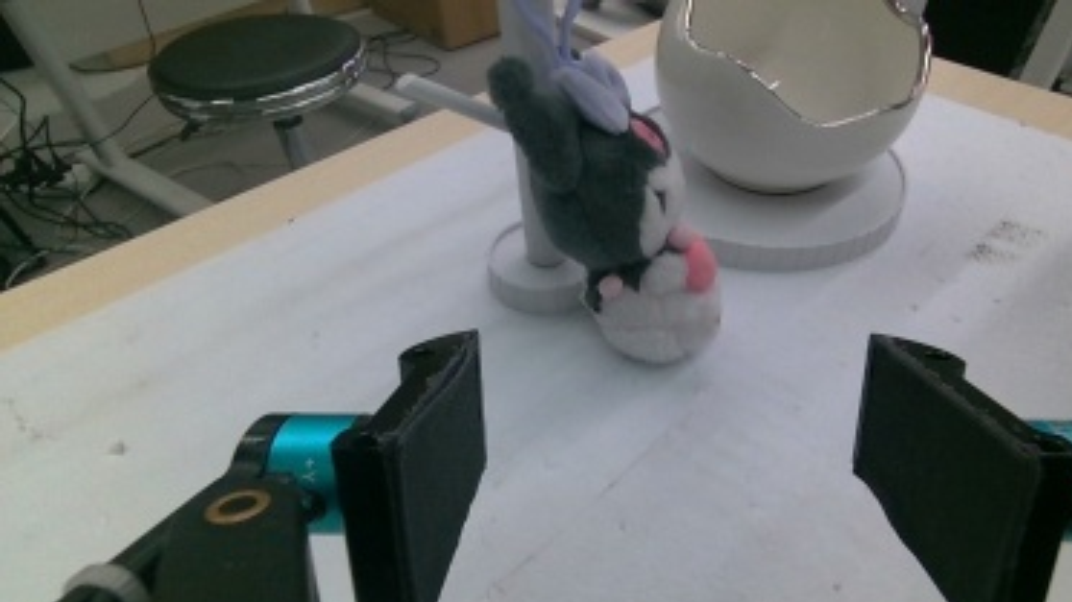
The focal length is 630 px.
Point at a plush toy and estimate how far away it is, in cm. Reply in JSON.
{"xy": [609, 188], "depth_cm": 21.4}
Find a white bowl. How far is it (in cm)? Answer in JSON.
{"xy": [791, 76], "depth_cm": 35.7}
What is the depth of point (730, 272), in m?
0.312
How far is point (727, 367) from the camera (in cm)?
27.0
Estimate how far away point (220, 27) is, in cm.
100.2
